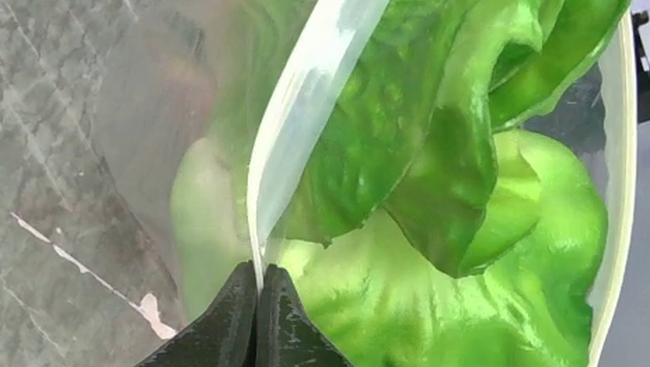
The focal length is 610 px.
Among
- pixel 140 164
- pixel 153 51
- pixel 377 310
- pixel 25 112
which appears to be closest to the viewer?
pixel 377 310

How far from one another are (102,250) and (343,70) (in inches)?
9.30

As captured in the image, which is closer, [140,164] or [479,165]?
[479,165]

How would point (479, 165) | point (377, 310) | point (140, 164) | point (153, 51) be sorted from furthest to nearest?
point (153, 51) > point (140, 164) > point (377, 310) > point (479, 165)

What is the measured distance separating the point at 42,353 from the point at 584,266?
25.6cm

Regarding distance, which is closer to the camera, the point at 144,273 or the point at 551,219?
the point at 551,219

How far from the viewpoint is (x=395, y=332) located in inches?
6.12

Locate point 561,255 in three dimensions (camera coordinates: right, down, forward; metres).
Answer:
(0.065, 0.020, 0.171)

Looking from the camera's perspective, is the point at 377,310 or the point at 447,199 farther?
the point at 377,310

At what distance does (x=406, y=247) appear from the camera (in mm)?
161

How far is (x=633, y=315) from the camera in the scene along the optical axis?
2.001ft

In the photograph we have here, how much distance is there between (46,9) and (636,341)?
59.0 cm

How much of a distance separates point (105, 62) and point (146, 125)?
0.047 metres

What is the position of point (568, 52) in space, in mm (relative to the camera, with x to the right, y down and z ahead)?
(53, -29, 136)

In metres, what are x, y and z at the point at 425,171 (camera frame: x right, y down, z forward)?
(0.022, -0.003, 0.137)

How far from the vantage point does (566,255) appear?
17.1cm

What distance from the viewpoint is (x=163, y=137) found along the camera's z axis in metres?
0.377

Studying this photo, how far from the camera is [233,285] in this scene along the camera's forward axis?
0.123 m

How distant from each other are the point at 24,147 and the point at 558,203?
0.913 feet

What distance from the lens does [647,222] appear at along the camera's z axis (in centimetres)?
69.1

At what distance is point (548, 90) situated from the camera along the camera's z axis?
0.138 metres

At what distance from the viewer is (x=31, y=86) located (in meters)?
0.340

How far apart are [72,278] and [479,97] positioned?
264 mm
